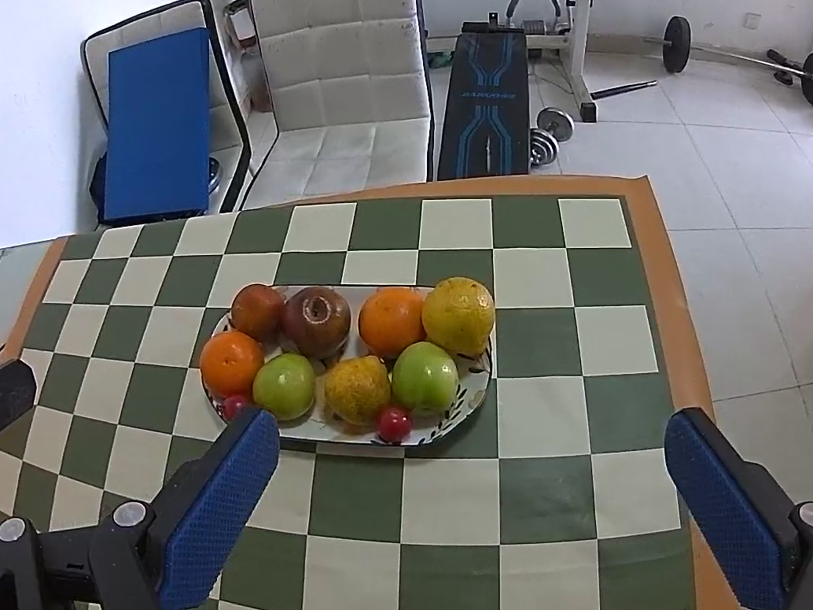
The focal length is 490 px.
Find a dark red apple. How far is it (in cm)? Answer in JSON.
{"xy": [318, 316], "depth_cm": 40.4}
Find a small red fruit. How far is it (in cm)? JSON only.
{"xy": [392, 419], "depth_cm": 36.2}
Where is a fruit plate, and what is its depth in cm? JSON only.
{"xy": [318, 426], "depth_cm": 39.1}
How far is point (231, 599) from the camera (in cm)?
30.6
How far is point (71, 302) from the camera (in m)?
0.489
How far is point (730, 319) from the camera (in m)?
1.273
